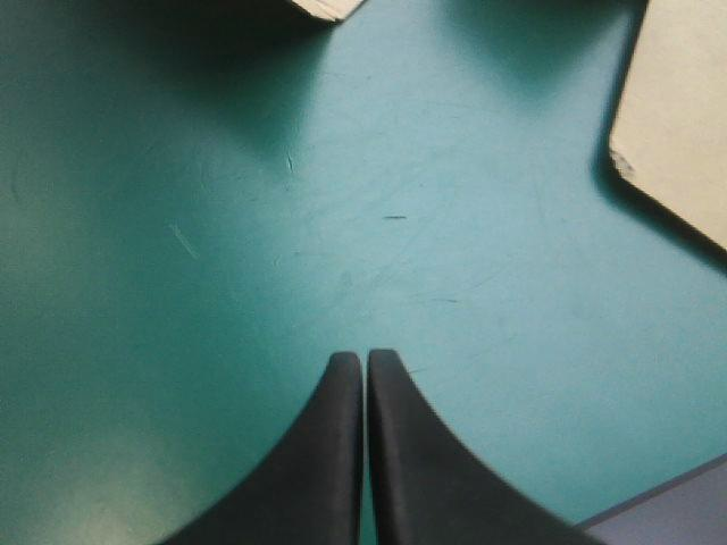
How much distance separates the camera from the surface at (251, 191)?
Approx. 23.9 centimeters
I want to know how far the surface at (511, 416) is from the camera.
Approx. 20.9 centimeters
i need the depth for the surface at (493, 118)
Approx. 24.9 centimeters
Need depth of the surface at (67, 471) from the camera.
Approx. 20.5 centimeters
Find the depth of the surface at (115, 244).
Approx. 23.2 centimeters
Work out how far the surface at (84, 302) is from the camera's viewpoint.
Approx. 22.4 centimeters
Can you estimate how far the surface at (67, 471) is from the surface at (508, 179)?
Approx. 20.4 centimeters
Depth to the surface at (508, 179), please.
Approx. 23.9 centimeters
